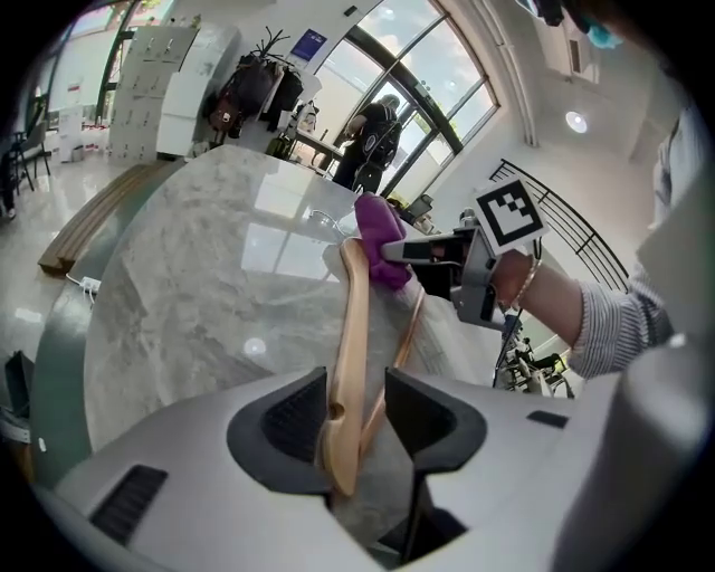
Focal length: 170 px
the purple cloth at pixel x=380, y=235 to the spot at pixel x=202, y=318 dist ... 22.1 centimetres
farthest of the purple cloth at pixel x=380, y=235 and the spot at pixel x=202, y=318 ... The purple cloth at pixel x=380, y=235
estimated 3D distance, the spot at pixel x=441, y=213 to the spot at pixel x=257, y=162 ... 527.3 centimetres
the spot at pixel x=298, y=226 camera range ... 21.3 centimetres
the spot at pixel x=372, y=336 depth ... 16.3 centimetres
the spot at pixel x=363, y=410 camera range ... 10.7 centimetres
